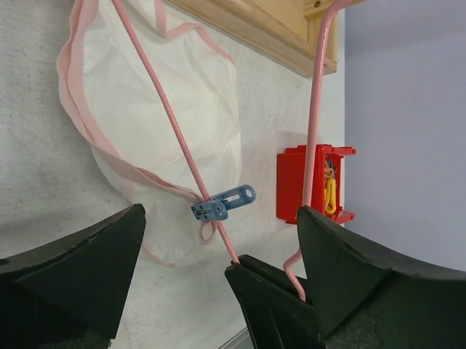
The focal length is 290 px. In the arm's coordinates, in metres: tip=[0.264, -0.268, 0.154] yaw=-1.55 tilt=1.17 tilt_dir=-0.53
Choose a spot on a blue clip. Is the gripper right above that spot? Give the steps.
Blue clip: at (212, 210)
Where the gripper would land: (99, 198)
Gap right in the image ≈ 0.023 m
Gap up in the image ≈ -0.003 m
Image right, in the arm's axes = (cos(yaw), sin(yaw)) = (cos(-1.55), sin(-1.55)) = (0.021, -1.000)
Image up, in the arm's axes = (-sin(yaw), cos(yaw)) = (1.000, 0.021)
Move = gap right × image right + gap up × image up = 0.023 × (0.021, -1.000) + (-0.003) × (1.000, 0.021) = (-0.003, -0.023) m
Target = tip + move = (0.264, -0.268) + (-0.003, -0.023) = (0.261, -0.291) m
Distance to move = √((-0.003)² + (-0.023)²) = 0.023 m
Lined up (within 0.02 m)? 0.023 ≥ 0.02, so no
